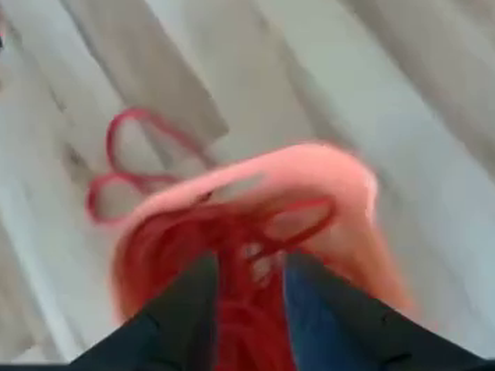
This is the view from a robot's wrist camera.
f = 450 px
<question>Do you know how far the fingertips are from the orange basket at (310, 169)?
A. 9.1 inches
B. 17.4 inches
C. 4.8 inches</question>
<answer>C</answer>
